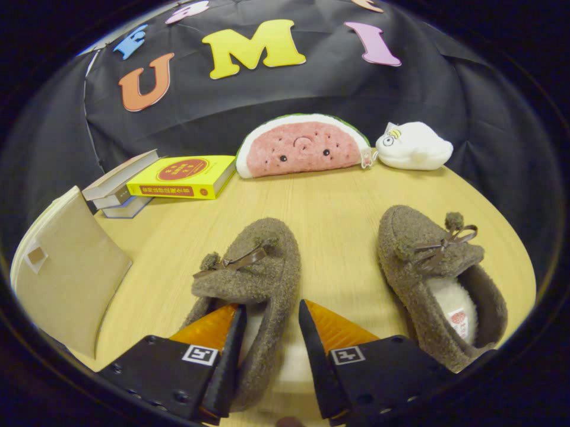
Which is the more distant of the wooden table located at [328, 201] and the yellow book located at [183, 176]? The yellow book.
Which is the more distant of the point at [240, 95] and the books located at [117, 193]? The point at [240, 95].
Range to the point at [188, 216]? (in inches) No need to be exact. About 14 inches.
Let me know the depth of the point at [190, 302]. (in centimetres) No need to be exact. About 18 centimetres.
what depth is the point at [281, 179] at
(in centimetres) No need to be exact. About 41 centimetres.
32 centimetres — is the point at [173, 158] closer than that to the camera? No.
